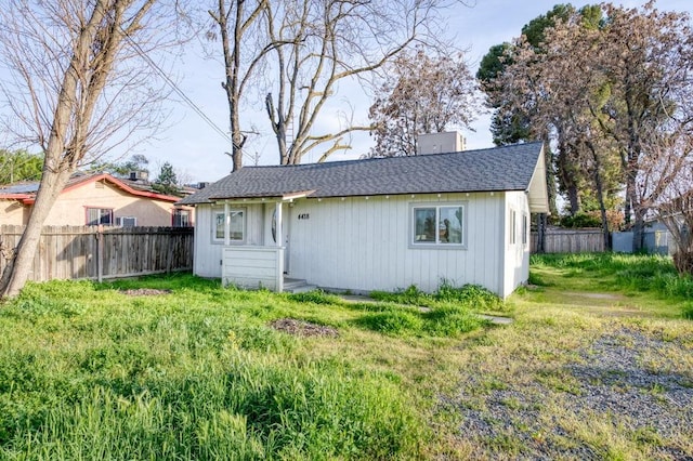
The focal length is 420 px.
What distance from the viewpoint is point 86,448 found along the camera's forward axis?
2.55 m

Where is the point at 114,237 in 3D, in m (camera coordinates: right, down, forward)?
(-6.57, 0.20, 11.80)

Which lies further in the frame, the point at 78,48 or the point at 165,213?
the point at 165,213

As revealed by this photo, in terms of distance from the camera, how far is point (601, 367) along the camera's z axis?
483 cm

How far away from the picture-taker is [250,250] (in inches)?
417

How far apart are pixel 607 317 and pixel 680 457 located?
5.21 m

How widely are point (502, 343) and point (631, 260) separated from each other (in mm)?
11900

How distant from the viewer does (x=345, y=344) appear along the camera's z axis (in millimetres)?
5656

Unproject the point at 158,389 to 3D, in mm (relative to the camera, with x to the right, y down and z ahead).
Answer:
(-1575, 1330, 3500)

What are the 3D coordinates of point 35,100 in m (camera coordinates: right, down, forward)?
(-5.85, -2.45, 7.84)

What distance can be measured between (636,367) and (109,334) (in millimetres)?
6531

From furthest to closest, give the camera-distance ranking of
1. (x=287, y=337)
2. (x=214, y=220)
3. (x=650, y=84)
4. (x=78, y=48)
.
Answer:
(x=650, y=84) → (x=214, y=220) → (x=78, y=48) → (x=287, y=337)

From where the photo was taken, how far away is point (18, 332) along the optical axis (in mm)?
5625

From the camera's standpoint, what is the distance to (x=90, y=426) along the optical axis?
2.68 m

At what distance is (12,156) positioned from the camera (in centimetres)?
872

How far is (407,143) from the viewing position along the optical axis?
87.6ft

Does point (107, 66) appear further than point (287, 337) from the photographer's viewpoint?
Yes

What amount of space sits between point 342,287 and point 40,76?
7.66 m

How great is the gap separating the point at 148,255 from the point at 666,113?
23.4m

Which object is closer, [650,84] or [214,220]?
[214,220]

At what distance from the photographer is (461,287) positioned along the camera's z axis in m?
9.09

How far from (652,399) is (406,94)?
24200mm

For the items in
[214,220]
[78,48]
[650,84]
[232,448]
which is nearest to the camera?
[232,448]
